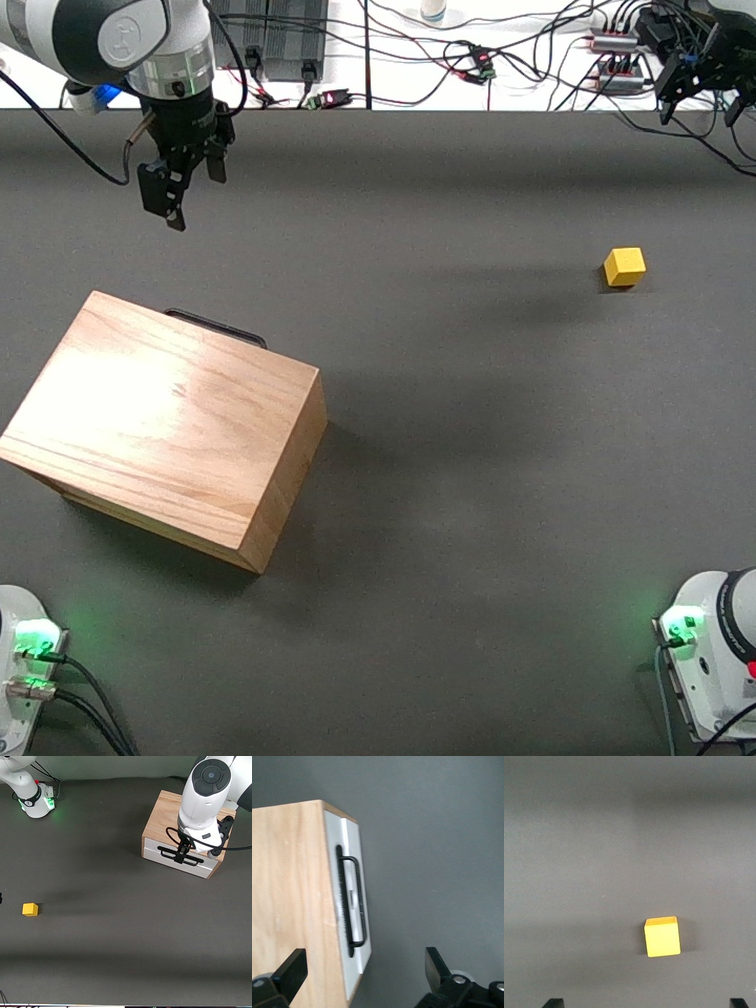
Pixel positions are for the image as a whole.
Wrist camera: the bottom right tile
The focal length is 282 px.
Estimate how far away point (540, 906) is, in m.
0.472
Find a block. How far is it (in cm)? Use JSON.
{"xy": [663, 937], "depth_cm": 42.6}
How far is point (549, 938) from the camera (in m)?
0.482
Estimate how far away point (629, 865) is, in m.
0.457
